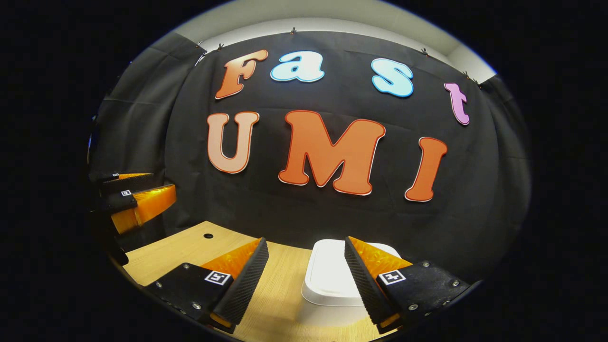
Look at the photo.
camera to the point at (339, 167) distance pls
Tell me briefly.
Estimated at 523 mm.
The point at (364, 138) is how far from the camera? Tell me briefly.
Depth: 483 mm.
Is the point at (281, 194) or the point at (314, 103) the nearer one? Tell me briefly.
That would be the point at (314, 103).
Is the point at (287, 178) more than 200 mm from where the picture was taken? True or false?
true
